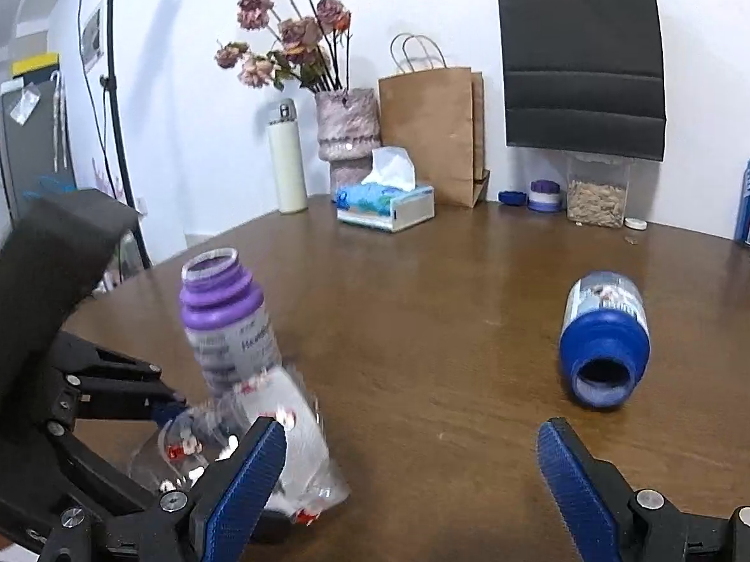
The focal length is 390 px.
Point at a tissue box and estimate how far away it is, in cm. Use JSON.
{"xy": [370, 205], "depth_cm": 57.9}
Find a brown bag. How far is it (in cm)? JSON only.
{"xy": [430, 110], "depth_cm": 65.4}
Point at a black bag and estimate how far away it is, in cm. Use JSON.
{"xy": [578, 25], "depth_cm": 41.1}
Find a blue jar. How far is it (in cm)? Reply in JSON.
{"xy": [603, 340], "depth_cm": 21.2}
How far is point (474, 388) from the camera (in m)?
0.264
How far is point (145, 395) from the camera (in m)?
0.153
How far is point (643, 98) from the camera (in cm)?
41.3
